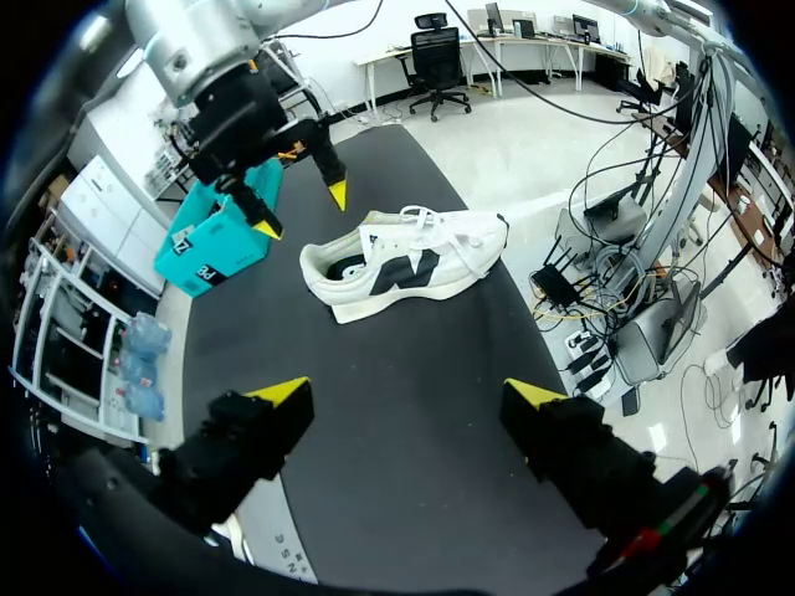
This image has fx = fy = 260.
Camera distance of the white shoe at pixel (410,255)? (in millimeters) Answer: 320
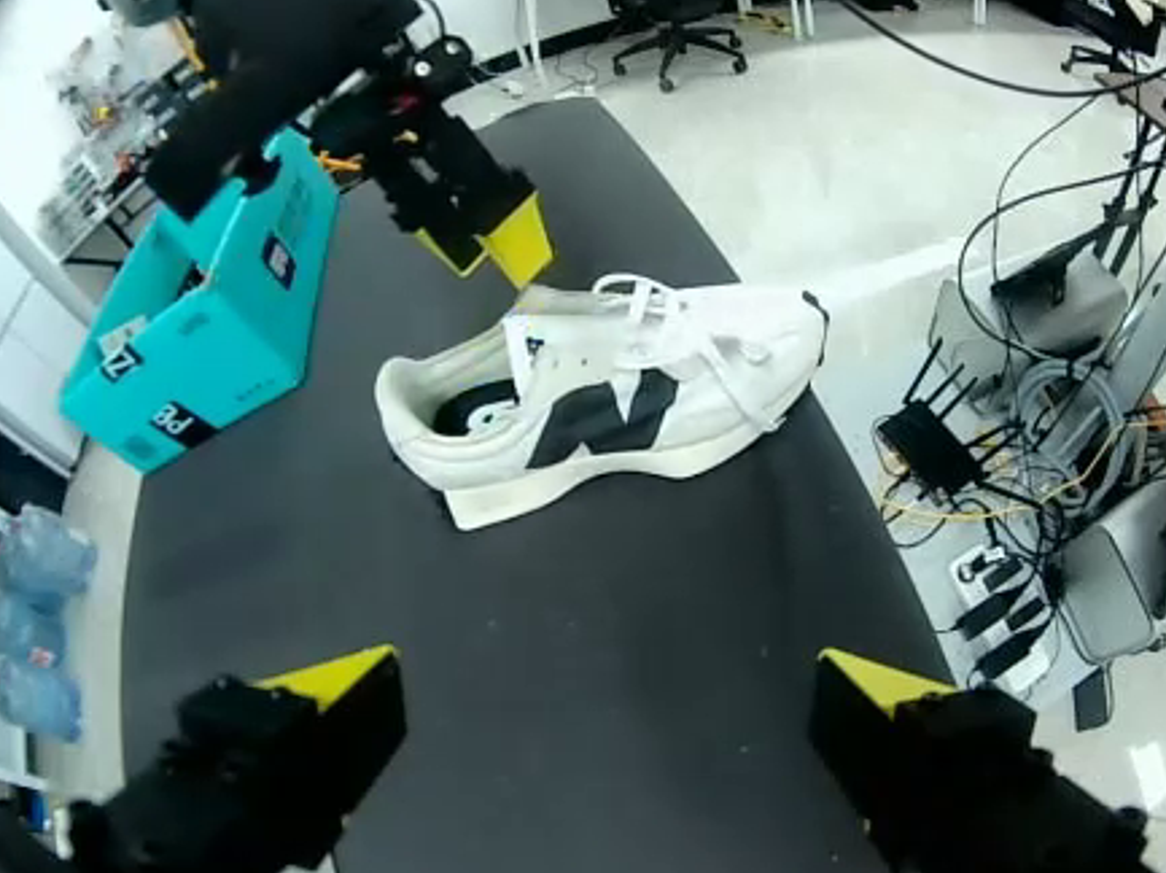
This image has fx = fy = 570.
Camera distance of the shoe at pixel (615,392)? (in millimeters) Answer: 322
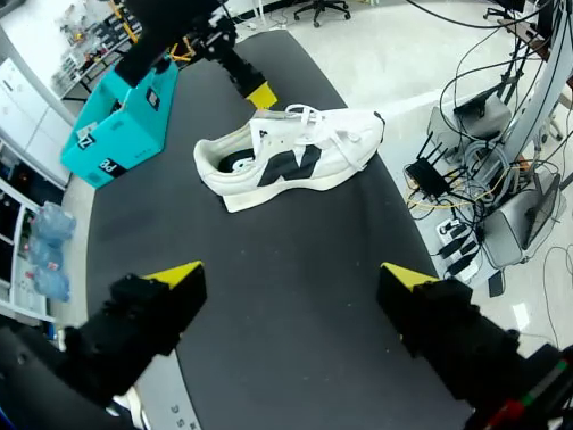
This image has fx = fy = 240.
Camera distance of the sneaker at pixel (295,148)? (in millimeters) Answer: 320
